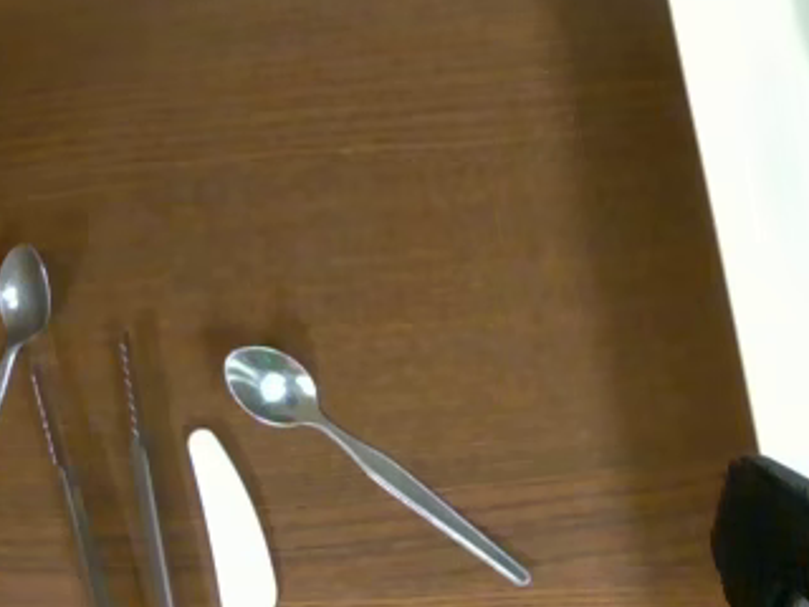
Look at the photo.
the small spoon at [18, 284] forward offset from the fingertips along the approach axis: 0.233 meters
the small spoon at [18, 284] lateral offset relative to the gripper: left 0.137 meters
claw tip to the utensil at [266, 378] distance: 0.239 meters
